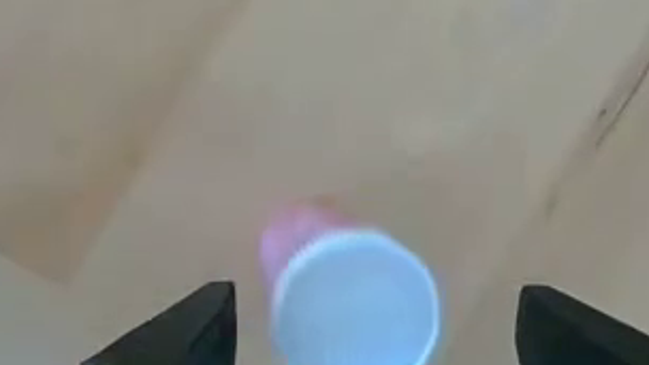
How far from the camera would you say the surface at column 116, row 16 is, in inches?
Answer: 6.4 inches.
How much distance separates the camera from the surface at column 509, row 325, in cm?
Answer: 18.7 centimetres.
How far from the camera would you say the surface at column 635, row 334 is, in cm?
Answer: 8.6 centimetres.
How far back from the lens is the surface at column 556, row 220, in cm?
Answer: 18.6 centimetres.
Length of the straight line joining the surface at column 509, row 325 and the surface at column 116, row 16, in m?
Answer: 0.128 metres.
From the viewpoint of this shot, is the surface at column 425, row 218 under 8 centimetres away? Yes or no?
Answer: No.
